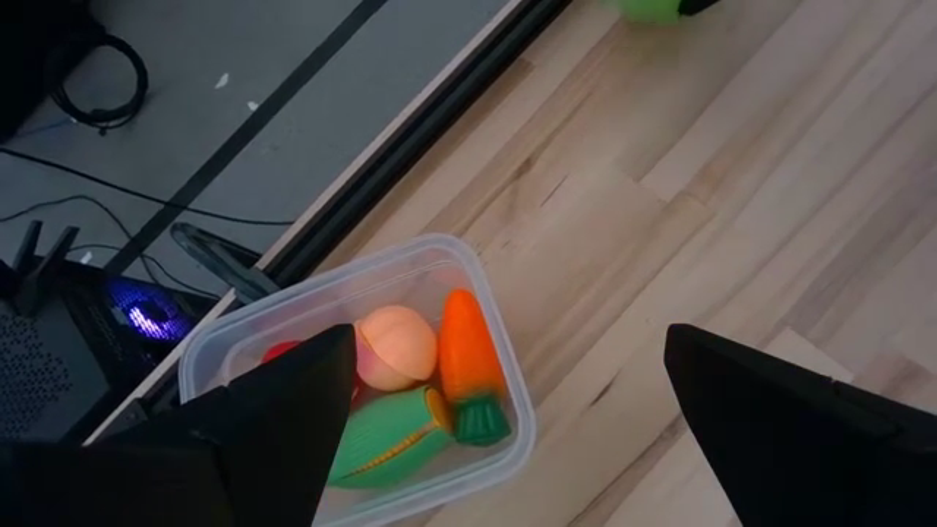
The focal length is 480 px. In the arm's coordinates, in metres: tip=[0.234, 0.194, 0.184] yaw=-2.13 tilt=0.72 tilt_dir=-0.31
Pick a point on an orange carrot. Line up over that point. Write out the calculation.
Orange carrot: pixel (467, 352)
Going straight down, the gripper lands at: (558, 405)
Offset right in the image ≈ -0.047 m
Offset up in the image ≈ 0.028 m
Image right, in the arm's axes = (cos(yaw), sin(yaw)) = (cos(-2.13), sin(-2.13)) = (-0.531, -0.848)
Image up, in the arm's axes = (-sin(yaw), cos(yaw)) = (0.848, -0.531)
Move = offset right × image right + offset up × image up = -0.047 × (-0.531, -0.848) + 0.028 × (0.848, -0.531) = (0.049, 0.025) m
Goal = tip + move = (0.234, 0.194) + (0.049, 0.025) = (0.283, 0.219) m
Length of the move = √(0.049² + 0.025²) = 0.055 m
Already lined up (within 0.02 m)? 0.055 ≥ 0.02, so no
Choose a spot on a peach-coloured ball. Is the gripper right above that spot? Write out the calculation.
Peach-coloured ball: pixel (396, 344)
Going straight down, the gripper lands at: (558, 405)
Offset right in the image ≈ -0.088 m
Offset up in the image ≈ 0.032 m
Image right, in the arm's axes = (cos(yaw), sin(yaw)) = (cos(-2.13), sin(-2.13)) = (-0.531, -0.848)
Image up, in the arm's axes = (-sin(yaw), cos(yaw)) = (0.848, -0.531)
Move = offset right × image right + offset up × image up = -0.088 × (-0.531, -0.848) + 0.032 × (0.848, -0.531) = (0.074, 0.058) m
Goal = tip + move = (0.234, 0.194) + (0.074, 0.058) = (0.308, 0.252) m
Length of the move = √(0.074² + 0.058²) = 0.094 m
Lined up (within 0.02 m)? 0.094 ≥ 0.02, so no
